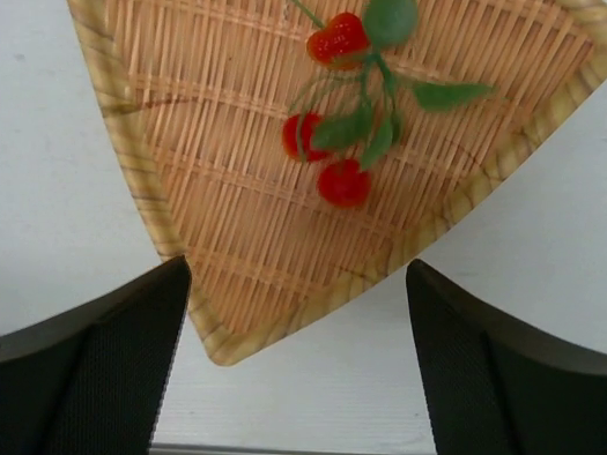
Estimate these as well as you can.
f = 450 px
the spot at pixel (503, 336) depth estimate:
8.3 cm
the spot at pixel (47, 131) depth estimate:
26.2 cm
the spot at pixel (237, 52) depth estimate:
20.6 cm
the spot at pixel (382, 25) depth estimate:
18.8 cm
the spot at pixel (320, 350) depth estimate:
30.3 cm
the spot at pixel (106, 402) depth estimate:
9.4 cm
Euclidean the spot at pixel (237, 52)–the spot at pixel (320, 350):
19.4 cm
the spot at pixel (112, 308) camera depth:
9.9 cm
